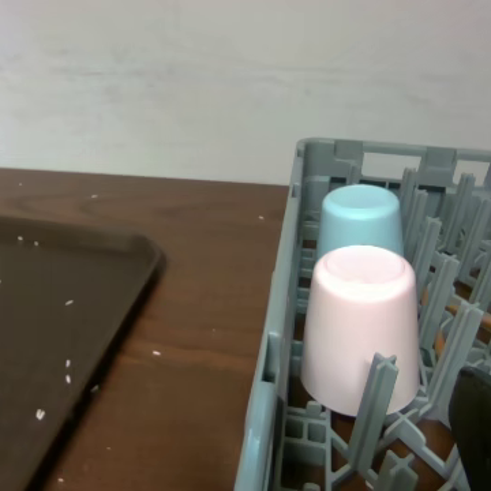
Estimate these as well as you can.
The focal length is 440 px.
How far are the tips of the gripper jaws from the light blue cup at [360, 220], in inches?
around 9.3 inches
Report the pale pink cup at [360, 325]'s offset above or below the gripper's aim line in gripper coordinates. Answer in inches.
2.6 inches down
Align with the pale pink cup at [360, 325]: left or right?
right
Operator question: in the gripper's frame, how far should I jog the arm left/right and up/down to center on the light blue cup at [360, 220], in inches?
3.6 inches right, 1.6 inches down
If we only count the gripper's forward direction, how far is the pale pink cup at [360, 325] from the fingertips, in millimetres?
around 126 millimetres
